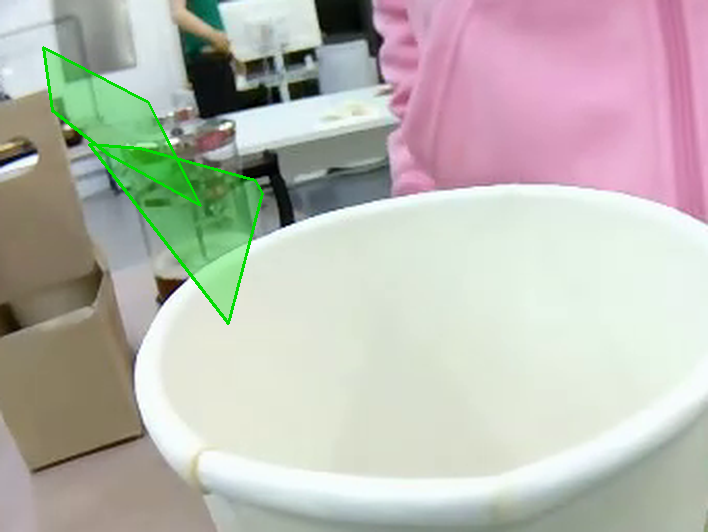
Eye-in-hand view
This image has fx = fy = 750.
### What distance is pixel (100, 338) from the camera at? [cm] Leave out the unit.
44.5

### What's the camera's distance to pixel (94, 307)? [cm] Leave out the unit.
44.1

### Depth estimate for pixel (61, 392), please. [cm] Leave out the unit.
44.2

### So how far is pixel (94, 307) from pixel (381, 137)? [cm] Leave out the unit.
124.0

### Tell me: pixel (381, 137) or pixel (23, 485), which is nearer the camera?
pixel (23, 485)

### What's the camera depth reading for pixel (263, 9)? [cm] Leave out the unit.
475.7

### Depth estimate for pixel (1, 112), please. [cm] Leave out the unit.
47.5

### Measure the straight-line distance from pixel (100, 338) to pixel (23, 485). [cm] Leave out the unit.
10.9

